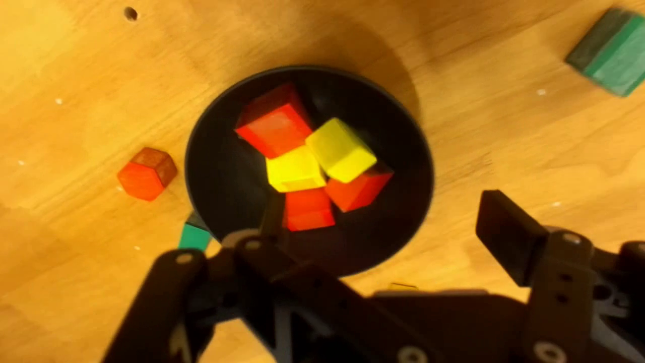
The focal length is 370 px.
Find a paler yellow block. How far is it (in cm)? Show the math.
Pixel: (340, 150)
Opposite edges: (321, 126), (359, 175)
Span in pixels = sqrt((359 - 321)**2 + (175 - 126)**2) = 62 px
Real span ~ 4.4 cm
Distance from the camera = focal length * real span / span in pixels = 370 * 4.4 / 62 = 26.3 cm
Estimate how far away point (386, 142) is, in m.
0.280
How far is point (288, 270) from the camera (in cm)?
9.6
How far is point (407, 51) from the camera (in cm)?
26.4
